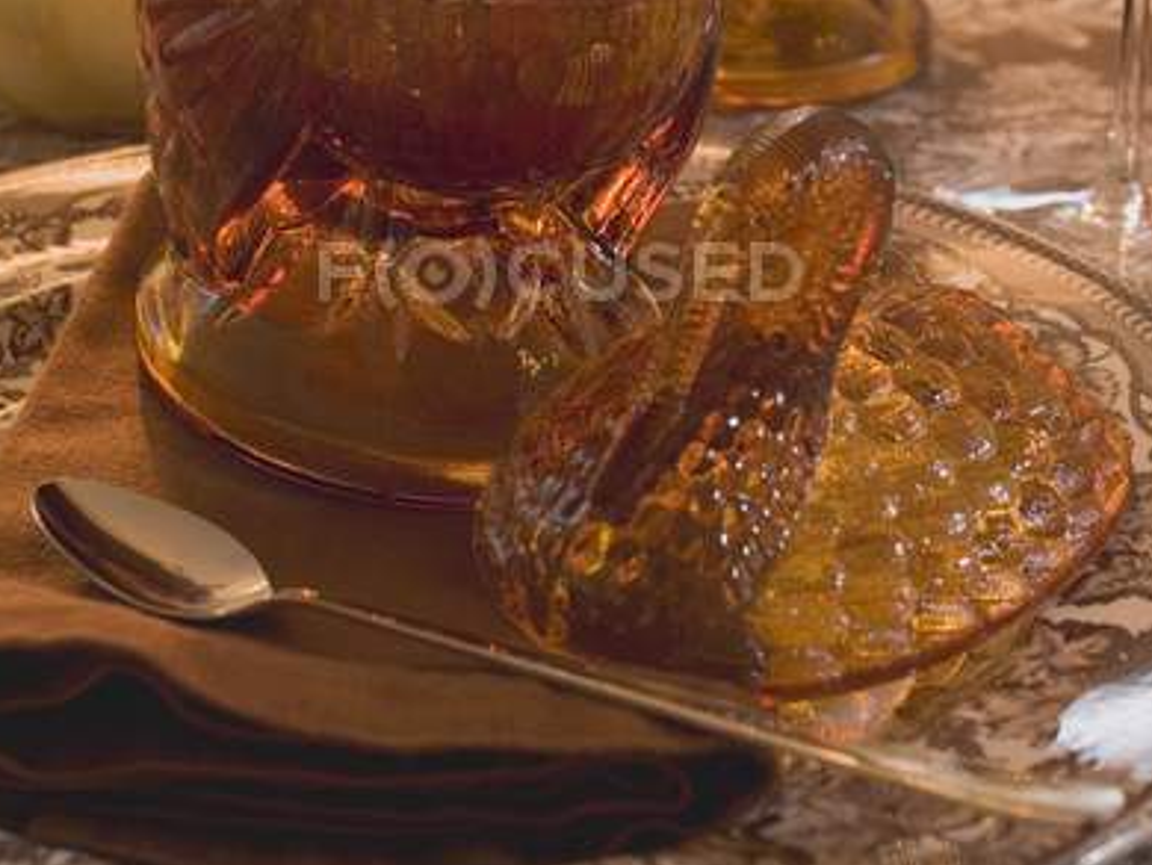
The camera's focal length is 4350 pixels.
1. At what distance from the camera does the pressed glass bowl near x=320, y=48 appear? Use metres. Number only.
0.748
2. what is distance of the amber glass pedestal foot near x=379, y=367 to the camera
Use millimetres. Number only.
767
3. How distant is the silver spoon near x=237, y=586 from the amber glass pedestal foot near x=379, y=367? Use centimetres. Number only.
7.7
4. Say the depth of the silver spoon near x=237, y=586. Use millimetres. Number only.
700
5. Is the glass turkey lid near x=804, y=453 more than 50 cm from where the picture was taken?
Yes
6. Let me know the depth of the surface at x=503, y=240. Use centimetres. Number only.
77.5
